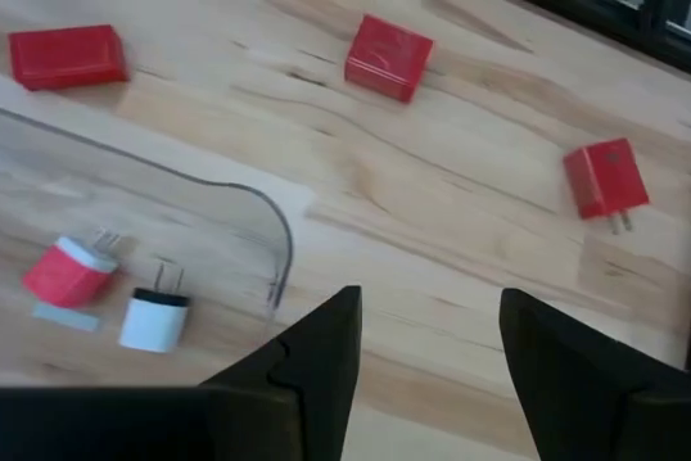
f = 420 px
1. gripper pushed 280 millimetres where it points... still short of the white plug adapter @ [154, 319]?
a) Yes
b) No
b)
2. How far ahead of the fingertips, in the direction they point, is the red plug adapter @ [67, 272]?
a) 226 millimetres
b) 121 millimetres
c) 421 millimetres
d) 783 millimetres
b)
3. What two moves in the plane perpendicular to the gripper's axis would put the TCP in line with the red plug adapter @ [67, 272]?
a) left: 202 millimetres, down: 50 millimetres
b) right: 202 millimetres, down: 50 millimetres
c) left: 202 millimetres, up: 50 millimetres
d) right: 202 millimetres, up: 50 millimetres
a)
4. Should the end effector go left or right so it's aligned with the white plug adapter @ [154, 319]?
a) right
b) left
b)
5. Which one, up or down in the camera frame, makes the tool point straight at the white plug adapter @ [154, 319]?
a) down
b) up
a)
